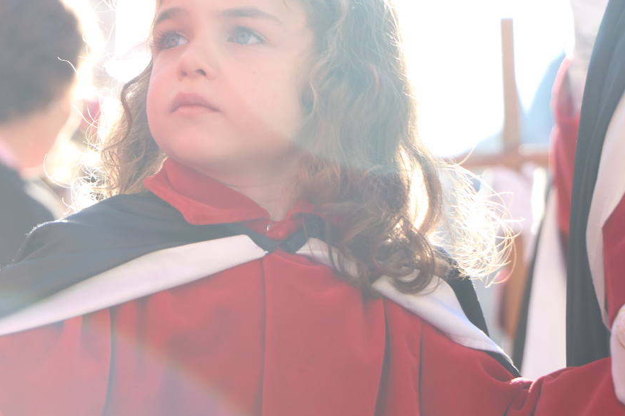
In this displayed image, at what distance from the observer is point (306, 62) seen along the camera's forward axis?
11.2 ft

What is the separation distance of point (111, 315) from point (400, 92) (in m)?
1.01

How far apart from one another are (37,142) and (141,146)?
1775 millimetres

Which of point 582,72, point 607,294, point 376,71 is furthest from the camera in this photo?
point 582,72

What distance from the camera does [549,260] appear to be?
524 cm

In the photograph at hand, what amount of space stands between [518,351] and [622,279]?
2.99 metres

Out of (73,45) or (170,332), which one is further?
(73,45)

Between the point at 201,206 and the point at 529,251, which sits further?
the point at 529,251

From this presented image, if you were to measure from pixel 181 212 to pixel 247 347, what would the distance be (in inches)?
12.3

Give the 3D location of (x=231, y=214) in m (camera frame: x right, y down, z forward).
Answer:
(-0.14, 0.01, 3.21)

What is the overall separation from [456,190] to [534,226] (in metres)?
1.88

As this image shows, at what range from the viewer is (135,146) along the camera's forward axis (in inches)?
152

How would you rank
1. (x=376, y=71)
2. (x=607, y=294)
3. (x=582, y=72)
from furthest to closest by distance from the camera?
(x=582, y=72) → (x=376, y=71) → (x=607, y=294)

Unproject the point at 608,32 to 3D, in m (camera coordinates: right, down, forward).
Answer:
(0.47, -0.28, 3.07)

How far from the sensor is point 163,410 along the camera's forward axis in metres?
2.90

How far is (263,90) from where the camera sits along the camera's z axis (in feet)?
10.6

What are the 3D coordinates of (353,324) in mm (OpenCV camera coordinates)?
(66, 188, 3089)

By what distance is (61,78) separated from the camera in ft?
18.3

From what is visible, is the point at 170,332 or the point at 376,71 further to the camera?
the point at 376,71

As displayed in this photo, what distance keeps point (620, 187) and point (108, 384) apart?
2.68ft

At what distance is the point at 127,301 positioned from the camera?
9.76ft

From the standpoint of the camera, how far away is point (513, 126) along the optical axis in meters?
7.56

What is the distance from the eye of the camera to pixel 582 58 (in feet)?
16.8
